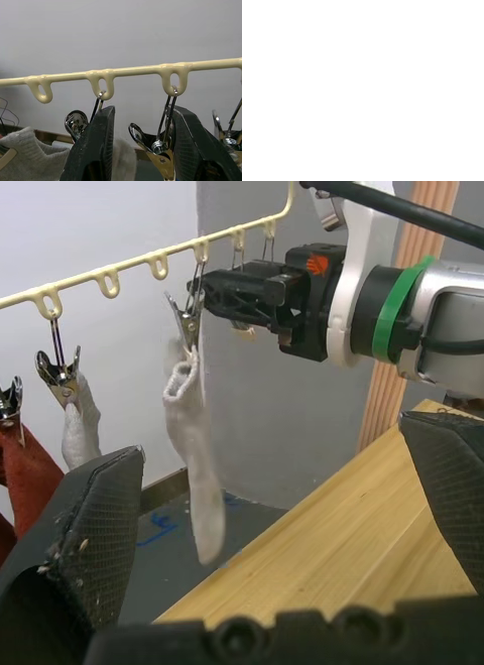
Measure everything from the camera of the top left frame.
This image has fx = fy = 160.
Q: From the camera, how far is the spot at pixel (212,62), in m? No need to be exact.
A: 0.09
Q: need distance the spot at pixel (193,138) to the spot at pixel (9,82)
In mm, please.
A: 131
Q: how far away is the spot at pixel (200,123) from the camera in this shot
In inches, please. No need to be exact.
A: 3
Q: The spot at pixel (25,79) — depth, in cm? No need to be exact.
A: 12
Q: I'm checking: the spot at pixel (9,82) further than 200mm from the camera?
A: Nope
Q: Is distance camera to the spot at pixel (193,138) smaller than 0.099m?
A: Yep
